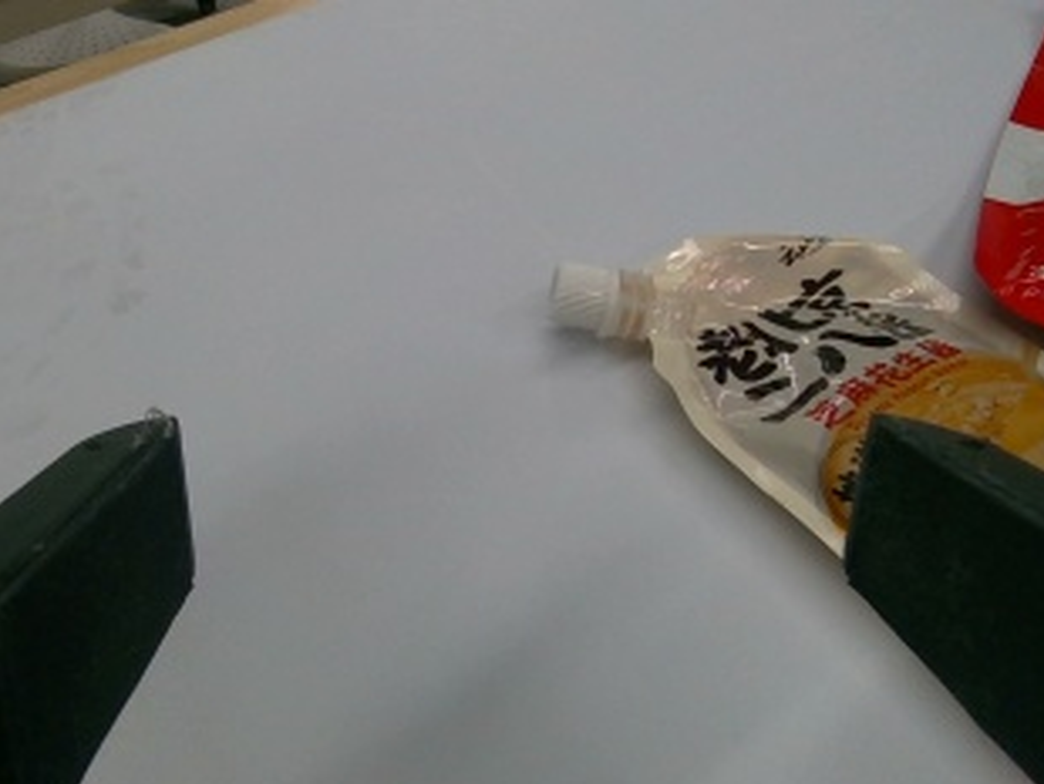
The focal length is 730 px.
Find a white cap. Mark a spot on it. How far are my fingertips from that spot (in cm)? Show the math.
Where the fingertips would meet: at (501, 452), depth ≈ 11.4 cm
White cap: at (584, 284), depth ≈ 19.9 cm
Ahead = object depth − fingertip depth = 19.9 − 11.4 = 8.5 cm
Right of the fingertips ≈ 3.0 cm
Down from the fingertips ≈ -4.0 cm
Straight-line distance = √(ahead² + right² + down²) = √(8.5² + 3.0² + (-4.0)²) = 9.9 cm
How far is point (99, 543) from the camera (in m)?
0.073
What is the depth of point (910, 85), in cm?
28.3
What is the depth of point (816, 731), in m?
0.140
